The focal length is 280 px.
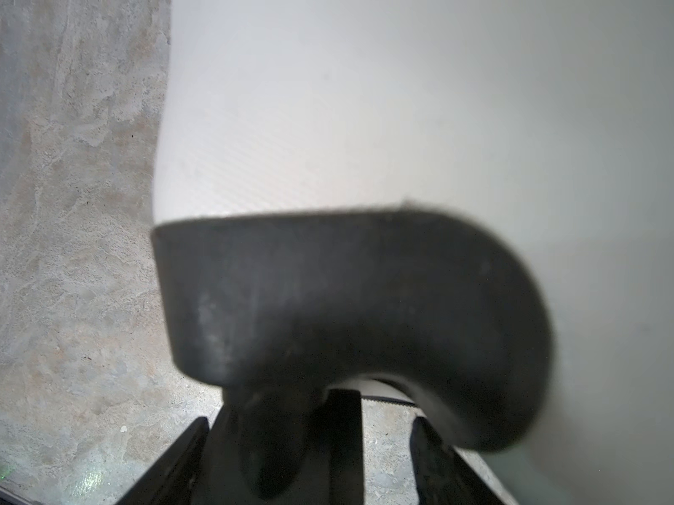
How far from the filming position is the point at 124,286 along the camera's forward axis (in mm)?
285

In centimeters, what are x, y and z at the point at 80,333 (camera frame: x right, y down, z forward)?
(-29.2, 8.5, 28.7)

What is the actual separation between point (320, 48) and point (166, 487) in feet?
0.292

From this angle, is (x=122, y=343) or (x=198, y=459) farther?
(x=122, y=343)

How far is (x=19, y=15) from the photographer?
294 millimetres

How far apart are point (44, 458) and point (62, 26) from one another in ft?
1.531

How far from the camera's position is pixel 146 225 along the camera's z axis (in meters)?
0.285

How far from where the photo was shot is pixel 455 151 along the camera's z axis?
0.167 feet

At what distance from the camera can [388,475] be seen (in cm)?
27.0

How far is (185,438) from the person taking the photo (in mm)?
73

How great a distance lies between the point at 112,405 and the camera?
284 millimetres

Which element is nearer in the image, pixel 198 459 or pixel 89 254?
pixel 198 459

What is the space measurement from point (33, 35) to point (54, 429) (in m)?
0.423

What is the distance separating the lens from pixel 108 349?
285mm

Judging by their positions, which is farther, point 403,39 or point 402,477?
point 402,477

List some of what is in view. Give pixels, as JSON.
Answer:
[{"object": "wheel", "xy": [351, 306]}]

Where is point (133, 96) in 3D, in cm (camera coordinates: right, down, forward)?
(-21.7, -15.5, 28.7)

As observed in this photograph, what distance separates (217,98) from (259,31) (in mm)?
13
